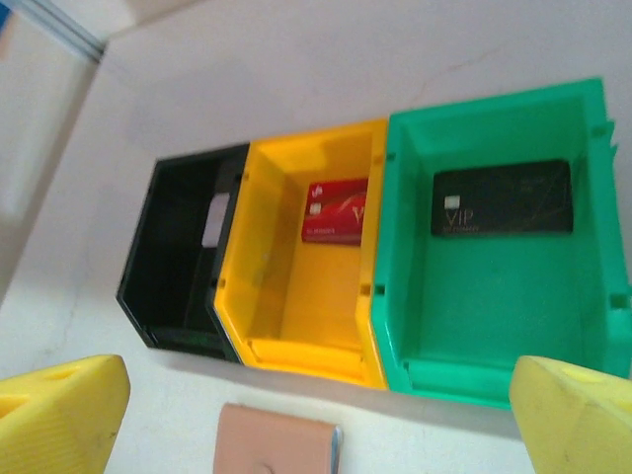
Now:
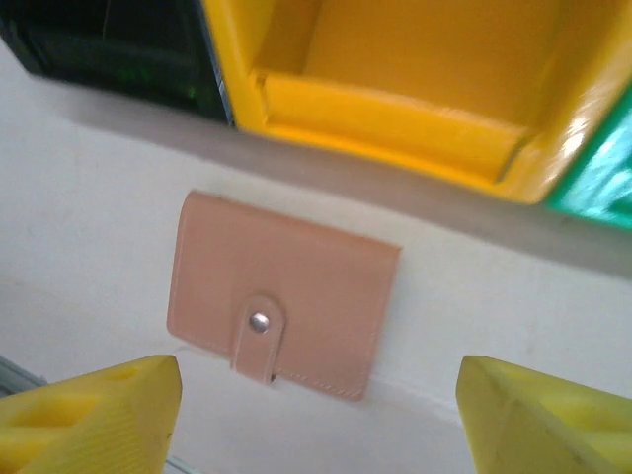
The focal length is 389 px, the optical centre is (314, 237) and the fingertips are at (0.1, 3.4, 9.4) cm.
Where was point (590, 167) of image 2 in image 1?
[388, 368]
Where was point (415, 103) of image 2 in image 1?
[315, 346]
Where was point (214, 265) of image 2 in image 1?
[236, 448]
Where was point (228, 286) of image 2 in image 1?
[244, 461]
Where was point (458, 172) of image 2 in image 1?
[346, 377]
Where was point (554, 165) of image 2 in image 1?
[378, 369]
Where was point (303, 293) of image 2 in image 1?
[285, 461]
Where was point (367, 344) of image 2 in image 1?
out of view
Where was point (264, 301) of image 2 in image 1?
[263, 470]
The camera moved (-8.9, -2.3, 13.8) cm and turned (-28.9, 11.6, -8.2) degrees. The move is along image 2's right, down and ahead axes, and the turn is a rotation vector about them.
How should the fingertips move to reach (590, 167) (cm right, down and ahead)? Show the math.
Match in image 1: (388, 368)
Lens distortion: small
With the camera's turn undone = (388, 368) rotated by (28.9, -11.6, 8.2) degrees = (301, 169)
Shift in x = 301 - 590 = -289 px
Pixels from centre = 301 - 314 = -13 px
Depth = (focal length · move right - pixels from centre · move ahead) / shift = (389 · (-8.9) - (-13) · 13.8) / (-289) = (-3462.1 - (-179.4)) / (-289) = -3282.7 / (-289) = 11.4 cm
Right of the camera = (x - centre x) · depth / focal length = (590 - 314) · 11.4 / 389 = 8.1 cm
Down from the camera = (y - centre y) · depth / focal length = (167 - 237) · 11.4 / 389 = -2.1 cm
From the fingertips = (right, down, depth) - fingertips = (8.1, -2.1, 11.4) - (0.1, 3.4, 9.4) = (8.0, -5.5, 2.0) cm
Between the fingers? no
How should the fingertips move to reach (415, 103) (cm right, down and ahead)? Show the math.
Match in image 1: (315, 346)
Lens distortion: small
With the camera's turn undone = (315, 346) rotated by (28.9, -11.6, 8.2) degrees = (233, 139)
Shift in x = 233 - 415 = -182 px
Pixels from centre = 233 - 314 = -81 px
Depth = (focal length · move right - pixels from centre · move ahead) / shift = (389 · (-8.9) - (-81) · 13.8) / (-182) = (-3462.1 - (-1117.8)) / (-182) = -2344.3 / (-182) = 12.9 cm
Right of the camera = (x - centre x) · depth / focal length = (415 - 314) · 12.9 / 389 = 3.3 cm
Down from the camera = (y - centre y) · depth / focal length = (103 - 237) · 12.9 / 389 = -4.4 cm
From the fingertips = (right, down, depth) - fingertips = (3.3, -4.4, 12.9) - (0.1, 3.4, 9.4) = (3.2, -7.8, 3.5) cm
Between the fingers? no
